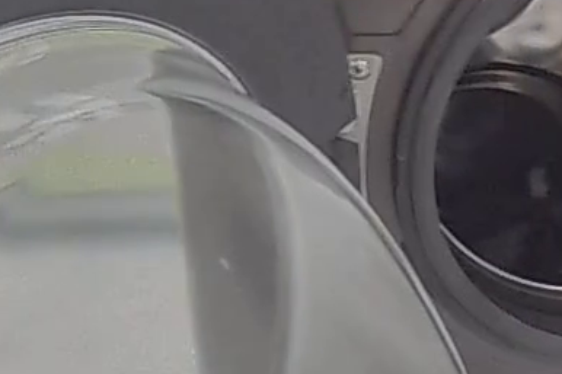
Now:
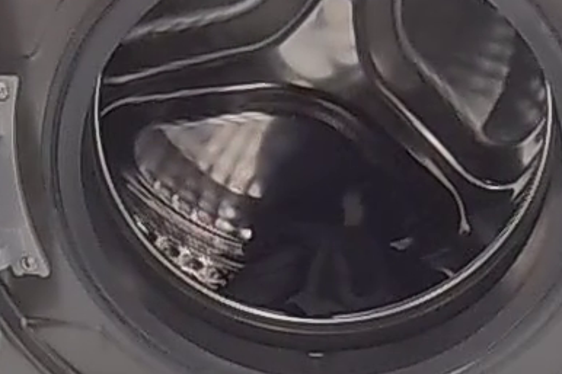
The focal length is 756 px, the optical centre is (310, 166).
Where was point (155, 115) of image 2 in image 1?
hidden
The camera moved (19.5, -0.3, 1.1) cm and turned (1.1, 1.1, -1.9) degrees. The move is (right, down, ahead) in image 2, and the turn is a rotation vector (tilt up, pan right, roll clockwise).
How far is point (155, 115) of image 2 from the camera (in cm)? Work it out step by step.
In image 1: hidden, so can't triangulate
Estimated depth: about 72.5 cm
